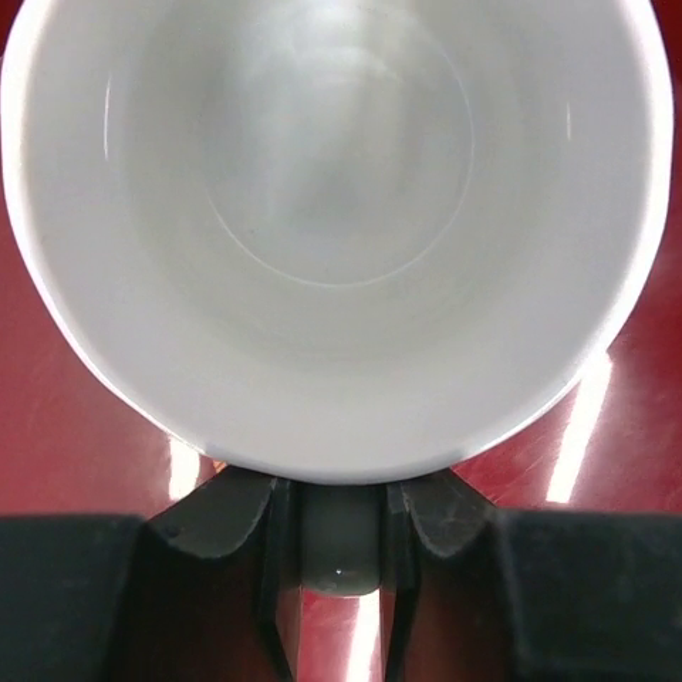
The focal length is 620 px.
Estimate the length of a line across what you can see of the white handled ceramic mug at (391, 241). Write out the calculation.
Actual size ≈ 8.8 cm
Edge pixels: (17, 241), (658, 241)
Size in pixels = 658 − 17 = 641 px
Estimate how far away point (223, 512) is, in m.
0.082
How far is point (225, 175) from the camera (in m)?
0.112
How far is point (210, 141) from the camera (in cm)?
10.9
